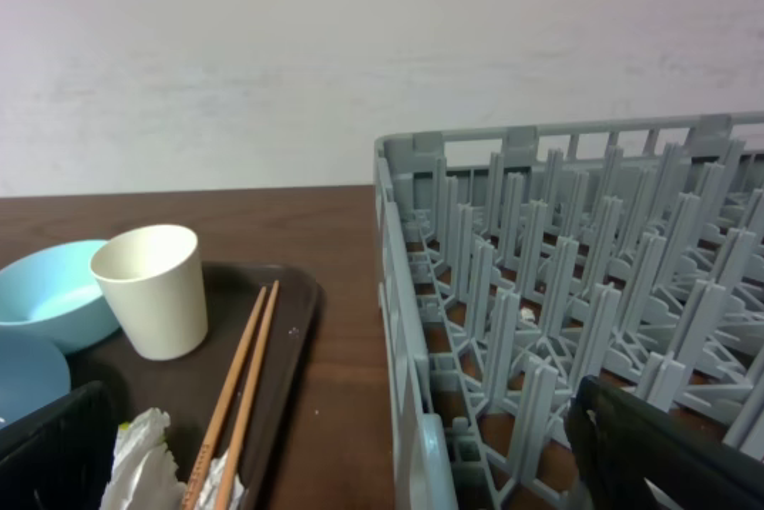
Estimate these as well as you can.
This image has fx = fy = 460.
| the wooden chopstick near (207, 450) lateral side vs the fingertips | left |
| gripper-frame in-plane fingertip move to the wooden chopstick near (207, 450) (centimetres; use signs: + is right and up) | [-7.6, -14.9] |
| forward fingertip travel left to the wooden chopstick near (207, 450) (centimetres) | 12.6 |
